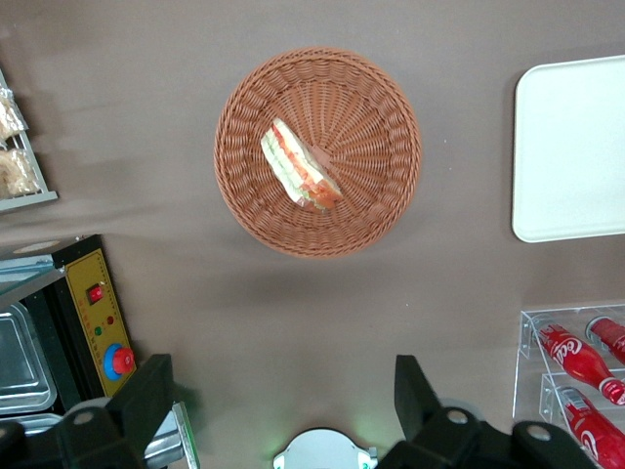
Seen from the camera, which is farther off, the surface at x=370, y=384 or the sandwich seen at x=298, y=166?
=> The surface at x=370, y=384.
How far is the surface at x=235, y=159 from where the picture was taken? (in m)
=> 0.561 metres.
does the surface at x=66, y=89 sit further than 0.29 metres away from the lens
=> Yes.
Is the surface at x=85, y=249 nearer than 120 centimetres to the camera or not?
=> Yes.
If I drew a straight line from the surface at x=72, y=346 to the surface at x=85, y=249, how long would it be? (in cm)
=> 14.4 centimetres.
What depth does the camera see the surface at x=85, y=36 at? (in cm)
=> 54.9 centimetres.
